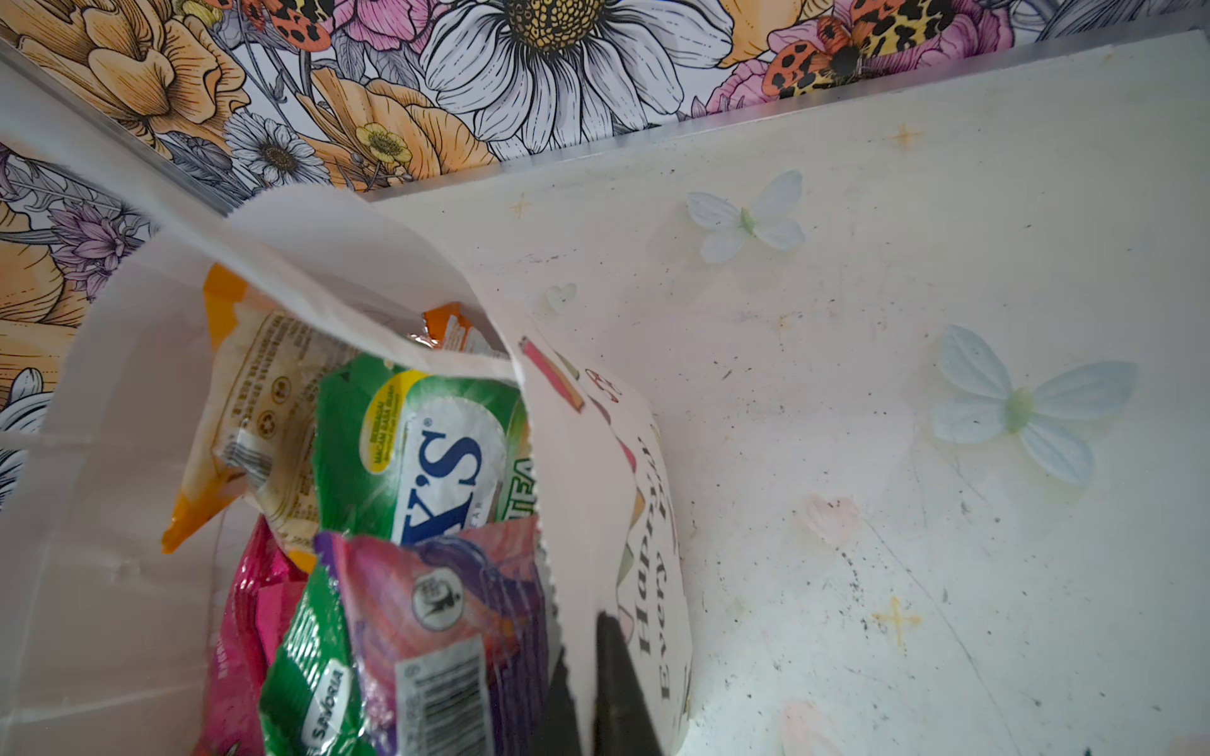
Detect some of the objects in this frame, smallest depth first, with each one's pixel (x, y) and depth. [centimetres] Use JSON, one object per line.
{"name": "pink snack packet", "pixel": [449, 638], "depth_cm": 8.4}
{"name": "green snack packet", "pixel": [401, 455], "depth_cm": 13.2}

